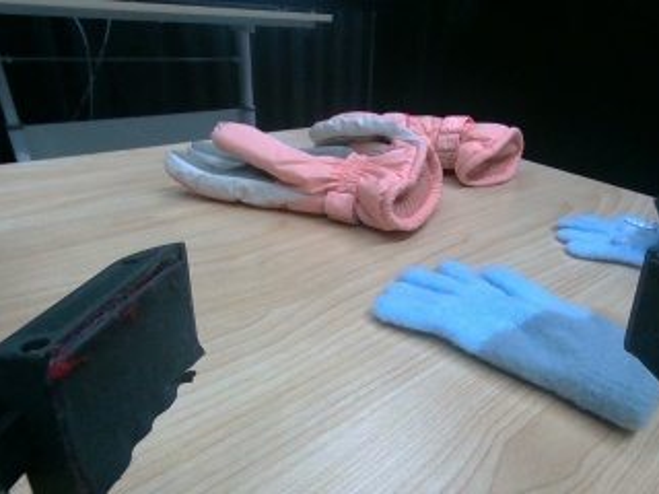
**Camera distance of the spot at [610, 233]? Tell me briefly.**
It's 309 millimetres away.

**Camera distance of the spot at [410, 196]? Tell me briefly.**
It's 313 millimetres away.

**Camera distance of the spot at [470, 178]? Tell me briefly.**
It's 403 millimetres away.

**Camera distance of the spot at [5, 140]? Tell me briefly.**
It's 1504 millimetres away.

